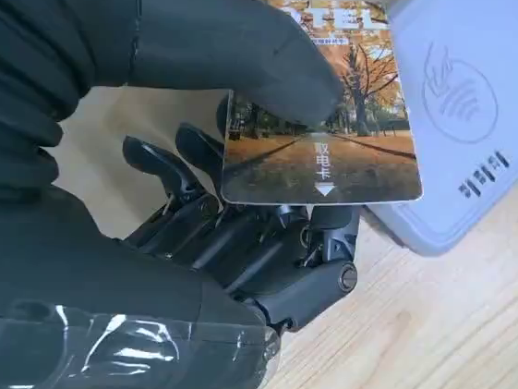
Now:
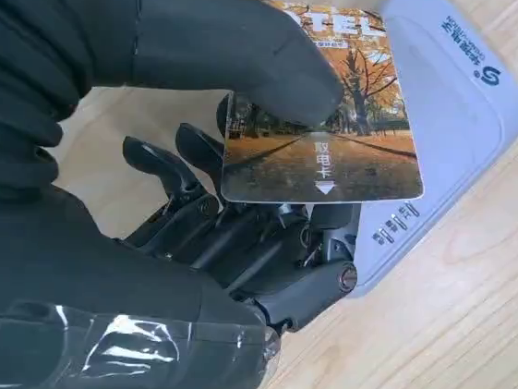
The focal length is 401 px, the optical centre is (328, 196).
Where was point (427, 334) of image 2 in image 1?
[502, 299]
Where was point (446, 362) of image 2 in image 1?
out of view
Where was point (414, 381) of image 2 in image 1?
[486, 348]
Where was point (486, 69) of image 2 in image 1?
out of view
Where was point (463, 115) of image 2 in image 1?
out of view
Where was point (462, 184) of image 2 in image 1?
out of view
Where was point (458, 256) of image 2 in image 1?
out of view
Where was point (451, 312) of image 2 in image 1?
out of view
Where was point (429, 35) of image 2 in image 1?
out of view
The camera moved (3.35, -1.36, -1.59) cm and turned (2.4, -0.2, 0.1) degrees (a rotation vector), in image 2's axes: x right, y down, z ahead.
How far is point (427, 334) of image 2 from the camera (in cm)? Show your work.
Same point in image 1: (502, 299)
Lens distortion: small
Corrected for the turn = (502, 299) rotated by (-2.4, 0.2, -0.1) degrees = (506, 317)
Disparity in x = 506 - 427 = 79 px
Pixels from centre = 506 - 328 = 178 px
Depth = (focal length * move right - pixels from centre * move ahead) / disparity = (401 * 3.35 - 178 * (-1.59)) / 79 = (1343.35 - (-283.02)) / 79 = 1626.37 / 79 = 20.6 cm
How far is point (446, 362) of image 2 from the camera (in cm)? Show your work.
Same point in image 1: out of view, so can't triangulate
Depth by eye ~ 20.8 cm
